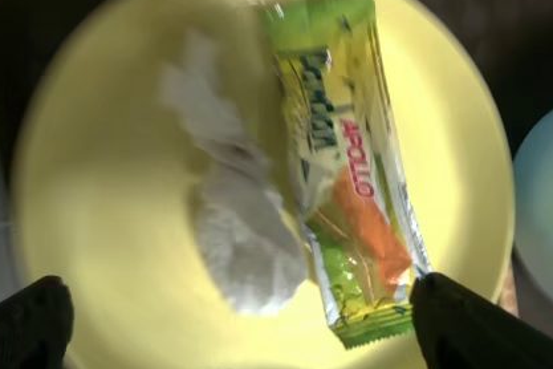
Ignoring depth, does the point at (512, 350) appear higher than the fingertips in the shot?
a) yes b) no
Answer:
b
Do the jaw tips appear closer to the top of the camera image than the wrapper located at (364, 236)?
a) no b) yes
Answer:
a
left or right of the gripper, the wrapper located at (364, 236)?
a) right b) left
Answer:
a
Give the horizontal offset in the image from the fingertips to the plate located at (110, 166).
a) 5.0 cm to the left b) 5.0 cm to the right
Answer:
a
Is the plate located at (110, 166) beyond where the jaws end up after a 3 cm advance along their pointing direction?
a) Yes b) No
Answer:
a
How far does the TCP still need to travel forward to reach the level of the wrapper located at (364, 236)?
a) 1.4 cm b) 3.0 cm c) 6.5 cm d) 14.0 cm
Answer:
c
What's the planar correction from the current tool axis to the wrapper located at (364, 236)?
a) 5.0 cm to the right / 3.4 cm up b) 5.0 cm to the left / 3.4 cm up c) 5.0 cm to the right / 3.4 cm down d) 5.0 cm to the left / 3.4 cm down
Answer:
c
